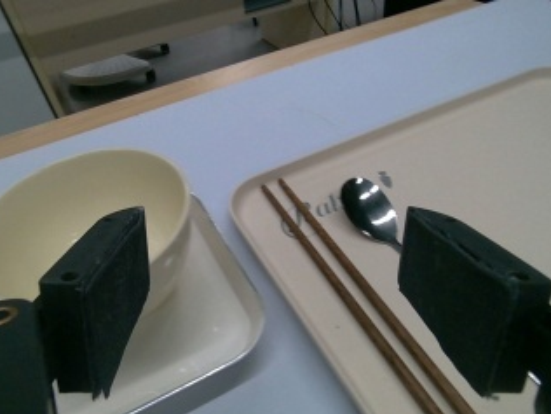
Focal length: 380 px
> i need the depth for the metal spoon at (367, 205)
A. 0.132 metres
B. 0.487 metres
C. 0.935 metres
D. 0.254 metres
D
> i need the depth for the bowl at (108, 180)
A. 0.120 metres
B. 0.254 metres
B
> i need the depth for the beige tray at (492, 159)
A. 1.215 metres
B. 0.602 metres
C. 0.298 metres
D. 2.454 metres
C
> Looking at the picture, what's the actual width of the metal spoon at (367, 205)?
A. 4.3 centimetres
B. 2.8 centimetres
B
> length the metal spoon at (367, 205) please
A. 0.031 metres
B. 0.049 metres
B
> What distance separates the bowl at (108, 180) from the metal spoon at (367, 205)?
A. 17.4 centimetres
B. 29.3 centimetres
A
